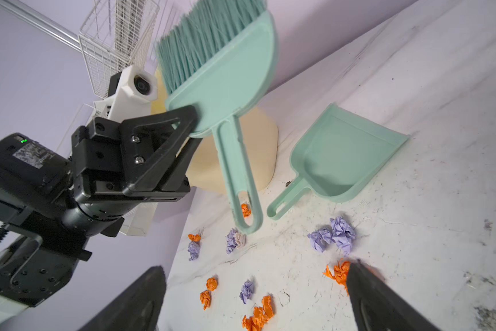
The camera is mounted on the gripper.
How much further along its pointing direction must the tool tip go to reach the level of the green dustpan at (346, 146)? Approximately 21.8 centimetres.
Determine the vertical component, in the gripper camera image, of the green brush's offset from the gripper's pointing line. It's 9.1 centimetres up.
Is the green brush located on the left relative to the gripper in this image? yes
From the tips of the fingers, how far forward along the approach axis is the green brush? 11.5 centimetres forward.
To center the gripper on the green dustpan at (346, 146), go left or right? I'm going with right.
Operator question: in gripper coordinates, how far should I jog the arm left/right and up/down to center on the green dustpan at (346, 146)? Shift 14.8 centimetres right and 2.7 centimetres down.
